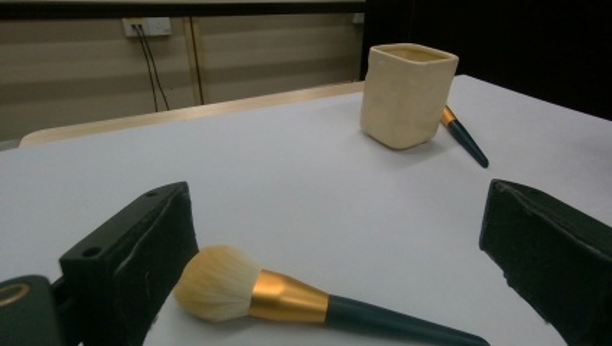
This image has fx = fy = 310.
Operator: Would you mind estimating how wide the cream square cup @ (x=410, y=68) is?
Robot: The span of the cream square cup @ (x=410, y=68) from edge to edge is 97 millimeters.
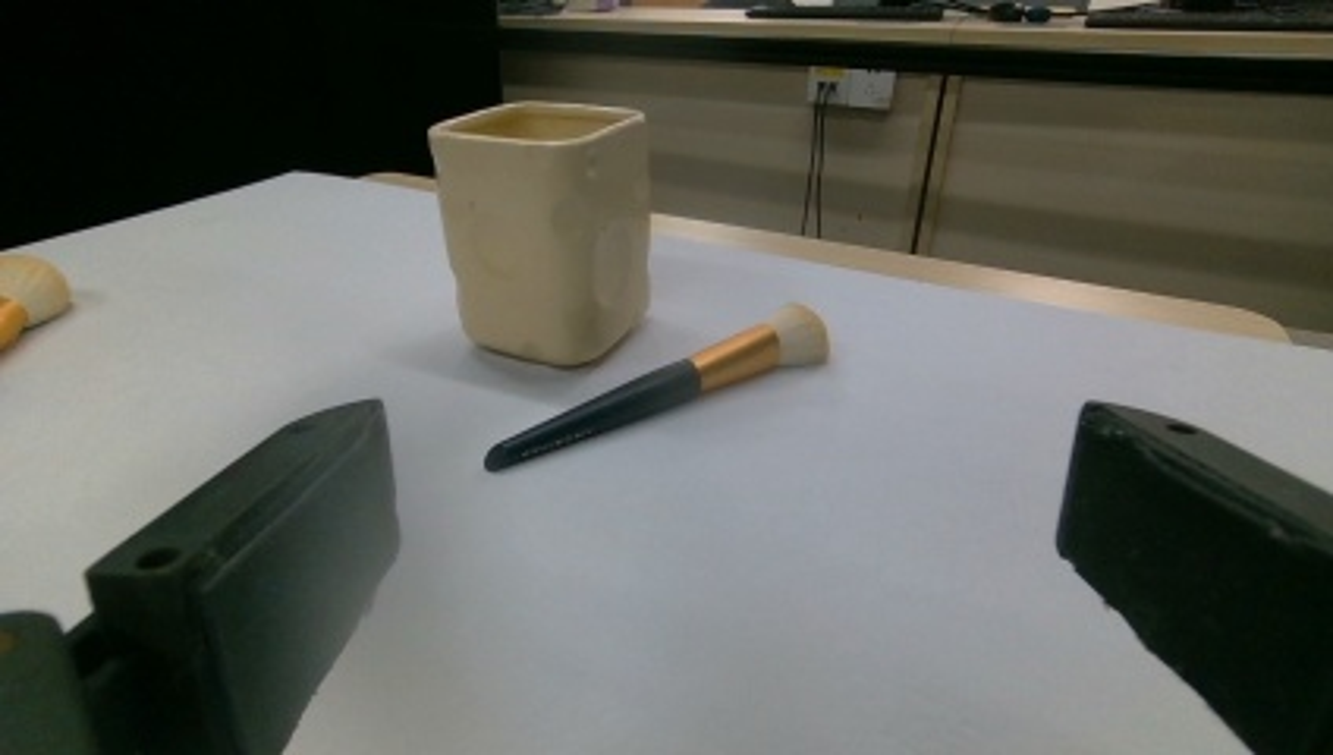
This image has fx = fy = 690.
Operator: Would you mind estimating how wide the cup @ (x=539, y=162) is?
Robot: The span of the cup @ (x=539, y=162) from edge to edge is 95 millimeters.
